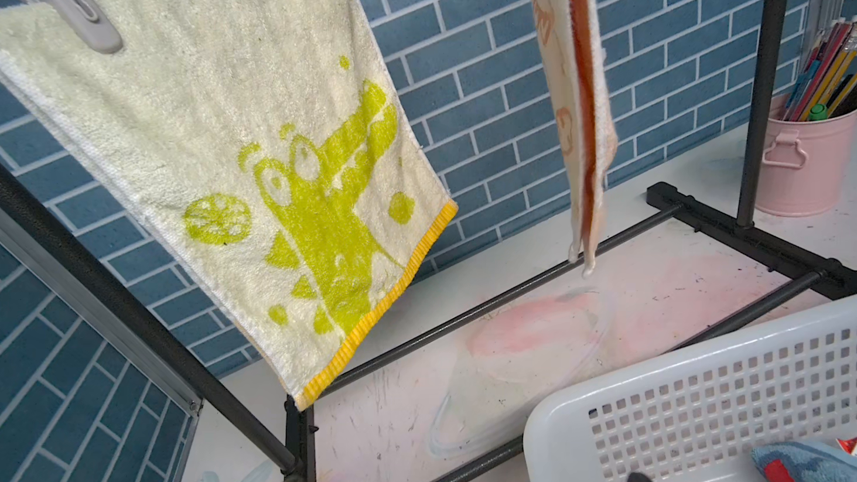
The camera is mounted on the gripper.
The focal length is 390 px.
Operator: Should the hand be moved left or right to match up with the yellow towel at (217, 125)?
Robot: Left
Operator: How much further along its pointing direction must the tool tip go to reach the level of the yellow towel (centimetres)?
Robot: Approximately 16.8 cm
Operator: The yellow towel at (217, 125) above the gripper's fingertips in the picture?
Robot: Yes
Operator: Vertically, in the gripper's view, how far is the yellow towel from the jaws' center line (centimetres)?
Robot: 4.9 cm up
